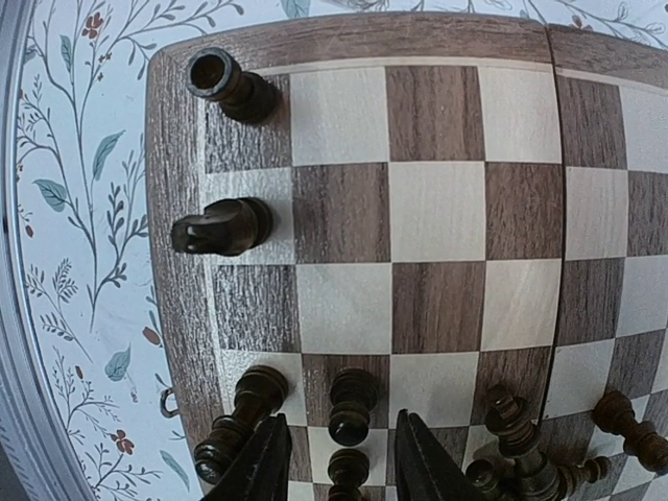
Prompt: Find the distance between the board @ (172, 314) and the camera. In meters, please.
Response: 0.120 m, roughly.

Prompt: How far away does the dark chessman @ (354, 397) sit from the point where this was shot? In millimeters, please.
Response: Approximately 105 mm.

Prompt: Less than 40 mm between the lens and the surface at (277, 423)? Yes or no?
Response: no

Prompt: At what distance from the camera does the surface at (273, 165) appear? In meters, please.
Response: The depth is 0.108 m.

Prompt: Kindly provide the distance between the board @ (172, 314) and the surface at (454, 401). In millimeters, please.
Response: It comes to 106 mm.

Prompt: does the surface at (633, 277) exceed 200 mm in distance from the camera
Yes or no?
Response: no

